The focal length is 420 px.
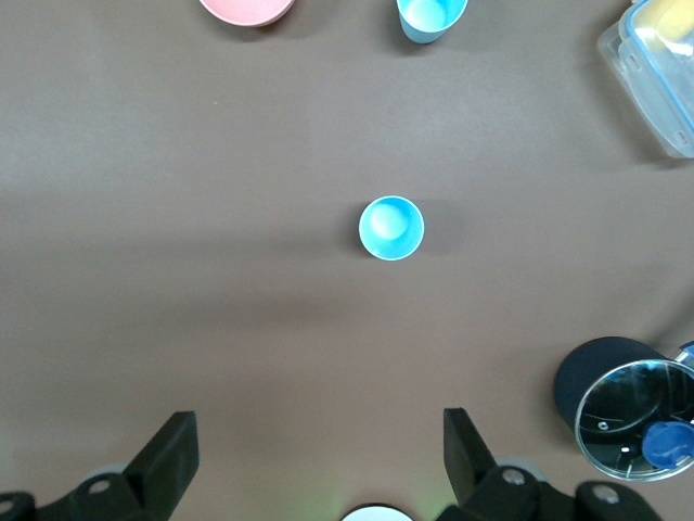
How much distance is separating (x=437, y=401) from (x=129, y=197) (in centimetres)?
53.4

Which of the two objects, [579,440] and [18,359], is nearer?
[579,440]

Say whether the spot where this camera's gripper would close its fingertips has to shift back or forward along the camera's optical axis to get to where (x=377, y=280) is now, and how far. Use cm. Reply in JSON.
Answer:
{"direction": "forward", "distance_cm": 42.9}

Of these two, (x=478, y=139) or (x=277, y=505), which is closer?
(x=478, y=139)

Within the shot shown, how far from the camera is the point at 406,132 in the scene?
1.801 ft

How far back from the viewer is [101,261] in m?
0.61

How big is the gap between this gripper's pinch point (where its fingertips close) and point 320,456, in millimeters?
552

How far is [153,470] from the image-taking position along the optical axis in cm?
11.6

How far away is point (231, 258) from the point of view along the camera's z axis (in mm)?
598

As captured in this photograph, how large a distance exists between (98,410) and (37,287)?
214mm

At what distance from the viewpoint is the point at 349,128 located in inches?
21.73

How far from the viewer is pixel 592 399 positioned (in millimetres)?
543

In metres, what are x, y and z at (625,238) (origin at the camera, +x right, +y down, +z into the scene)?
(0.369, -0.032, 0.558)

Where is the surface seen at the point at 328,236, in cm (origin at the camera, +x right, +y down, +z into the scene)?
(-3.0, -3.6, 58.4)

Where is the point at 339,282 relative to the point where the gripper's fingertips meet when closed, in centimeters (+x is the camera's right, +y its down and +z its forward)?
(-0.3, -3.1, 43.3)

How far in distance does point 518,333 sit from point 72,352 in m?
0.67

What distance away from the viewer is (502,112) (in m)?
0.54

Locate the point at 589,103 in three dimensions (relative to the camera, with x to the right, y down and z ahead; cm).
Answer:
(30.3, -20.0, 52.6)

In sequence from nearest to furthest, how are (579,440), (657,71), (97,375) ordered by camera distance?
(657,71), (579,440), (97,375)

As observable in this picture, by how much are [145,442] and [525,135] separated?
2.388 ft

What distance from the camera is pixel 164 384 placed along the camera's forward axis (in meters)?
0.65

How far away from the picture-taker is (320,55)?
0.54m

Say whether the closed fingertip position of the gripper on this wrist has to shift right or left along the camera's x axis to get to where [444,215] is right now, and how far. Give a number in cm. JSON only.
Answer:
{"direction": "right", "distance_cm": 13.8}

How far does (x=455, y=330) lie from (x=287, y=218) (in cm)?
28.6

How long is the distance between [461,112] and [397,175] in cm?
11.3

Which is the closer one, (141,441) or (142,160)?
(142,160)

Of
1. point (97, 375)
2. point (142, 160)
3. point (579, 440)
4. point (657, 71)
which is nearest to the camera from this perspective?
point (657, 71)
